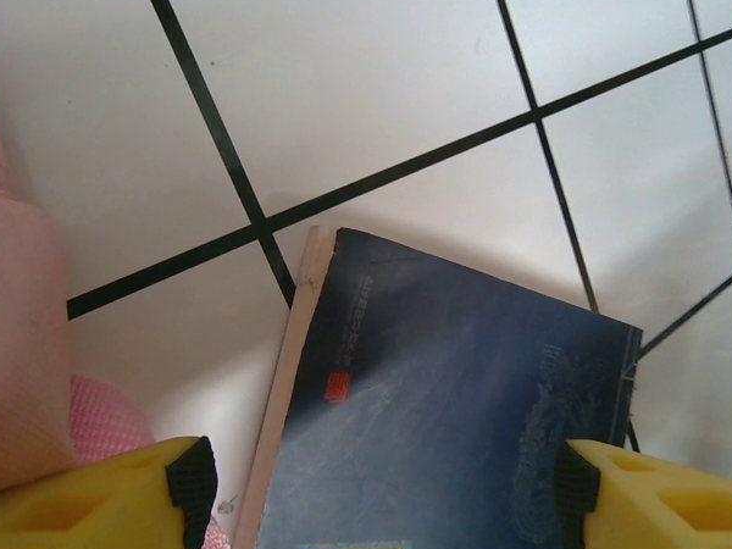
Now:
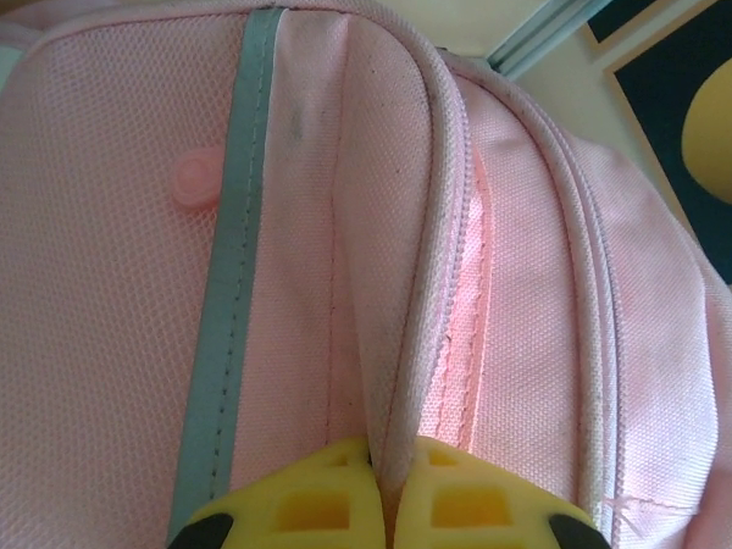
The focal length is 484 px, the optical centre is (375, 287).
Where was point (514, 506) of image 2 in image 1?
on the gripper
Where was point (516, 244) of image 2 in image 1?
out of view
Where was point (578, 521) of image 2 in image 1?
on the gripper
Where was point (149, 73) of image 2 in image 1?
out of view
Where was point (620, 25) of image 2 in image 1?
out of view
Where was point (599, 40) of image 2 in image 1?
out of view
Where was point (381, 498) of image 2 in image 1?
on the gripper
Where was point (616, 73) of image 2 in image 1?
out of view
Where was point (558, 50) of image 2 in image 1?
out of view
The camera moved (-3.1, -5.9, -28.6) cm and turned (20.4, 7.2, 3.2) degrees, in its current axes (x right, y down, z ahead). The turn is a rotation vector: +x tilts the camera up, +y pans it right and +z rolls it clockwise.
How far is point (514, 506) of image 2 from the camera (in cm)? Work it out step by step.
Match in image 1: it moves with the camera, so can't triangulate
Depth ≈ 6.6 cm
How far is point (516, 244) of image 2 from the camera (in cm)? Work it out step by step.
Match in image 1: out of view, so can't triangulate
Depth ≈ 12.0 cm
